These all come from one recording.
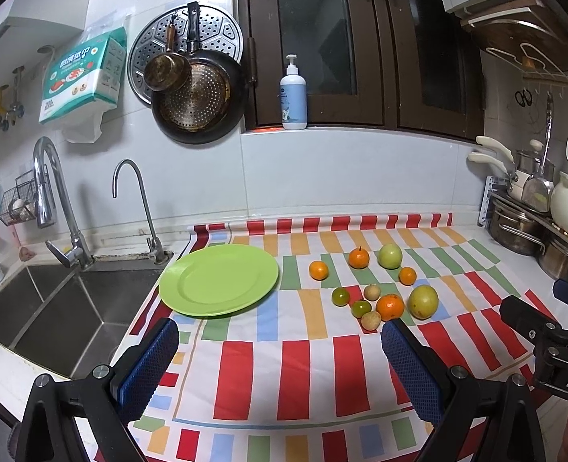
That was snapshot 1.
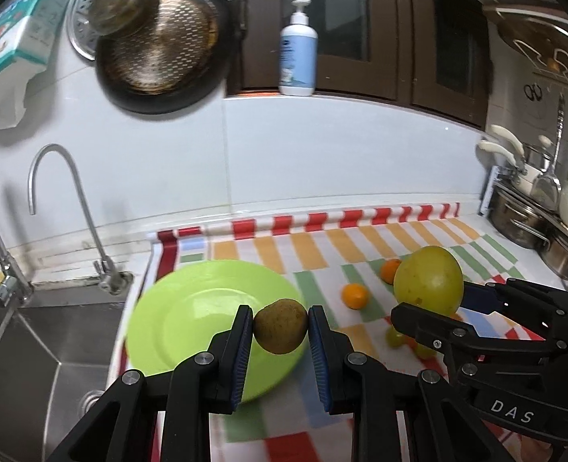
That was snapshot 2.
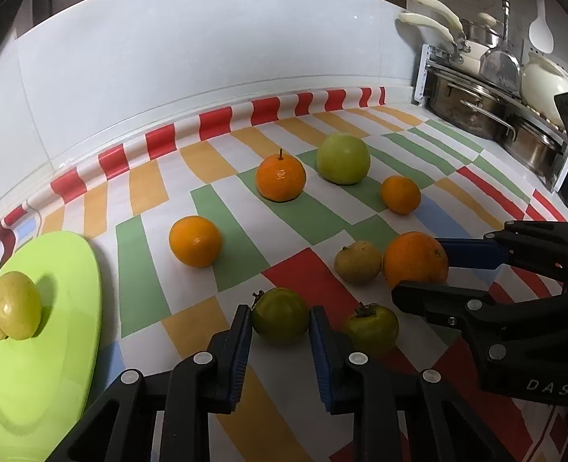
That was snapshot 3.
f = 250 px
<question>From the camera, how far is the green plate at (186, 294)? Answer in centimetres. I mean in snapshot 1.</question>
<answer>39.6 centimeters</answer>
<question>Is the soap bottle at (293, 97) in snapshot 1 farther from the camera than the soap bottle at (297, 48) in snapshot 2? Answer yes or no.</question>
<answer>Yes</answer>
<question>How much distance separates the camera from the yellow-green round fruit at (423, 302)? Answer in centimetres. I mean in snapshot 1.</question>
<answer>30.2 centimeters</answer>
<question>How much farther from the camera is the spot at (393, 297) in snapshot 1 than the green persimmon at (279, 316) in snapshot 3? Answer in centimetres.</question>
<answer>20.8 centimeters</answer>
